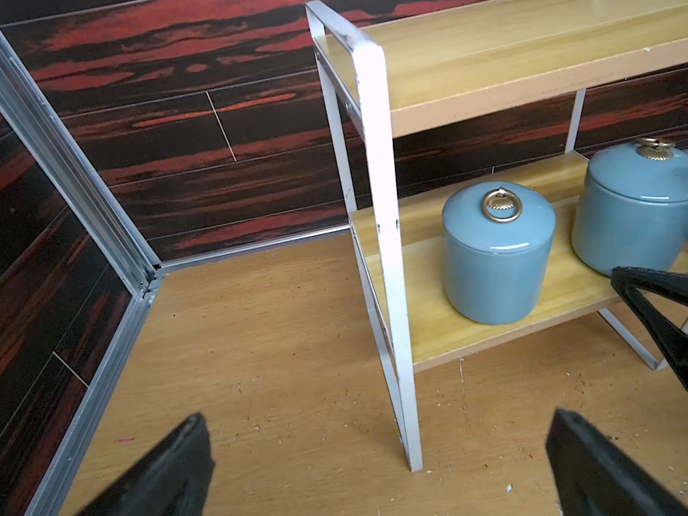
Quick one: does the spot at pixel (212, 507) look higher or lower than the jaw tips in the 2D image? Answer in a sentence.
The spot at pixel (212, 507) is lower in the 2D image.

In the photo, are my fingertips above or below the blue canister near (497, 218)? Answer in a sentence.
The fingertips appear below the blue canister near (497, 218) in the photo.

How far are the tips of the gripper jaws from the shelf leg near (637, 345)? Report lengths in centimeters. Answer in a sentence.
The distance from the fingertips to the shelf leg near (637, 345) is 43.9 centimetres.

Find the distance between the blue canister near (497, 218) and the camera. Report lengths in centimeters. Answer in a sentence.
The blue canister near (497, 218) appears at a camera distance of 22.4 centimetres.

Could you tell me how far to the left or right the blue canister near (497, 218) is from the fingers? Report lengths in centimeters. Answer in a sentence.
With respect to the gripper tips, the lateral displacement of the blue canister near (497, 218) is 7.7 centimetres to the right.

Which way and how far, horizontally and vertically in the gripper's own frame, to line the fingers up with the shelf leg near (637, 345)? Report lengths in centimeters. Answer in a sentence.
It's 30.1 centimetres to the right and 20.6 centimetres down in the gripper's frame.

